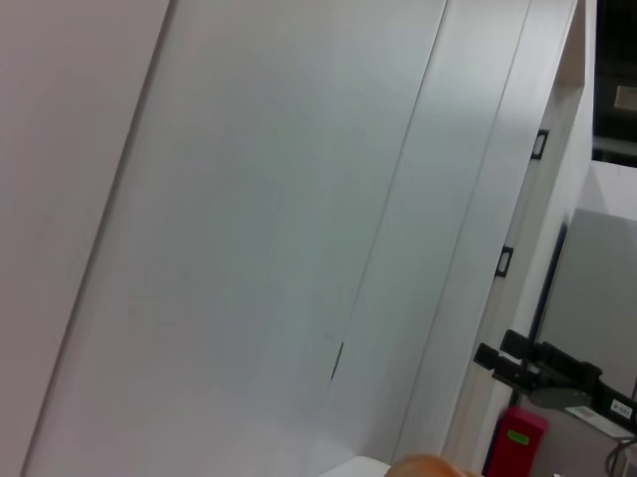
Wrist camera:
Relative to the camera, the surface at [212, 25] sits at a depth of 35.0 cm.
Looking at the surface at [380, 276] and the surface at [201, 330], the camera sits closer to the surface at [201, 330].
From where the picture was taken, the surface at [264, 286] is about 47.2 cm away.
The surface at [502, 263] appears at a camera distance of 140.2 cm.
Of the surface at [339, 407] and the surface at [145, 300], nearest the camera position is the surface at [145, 300].
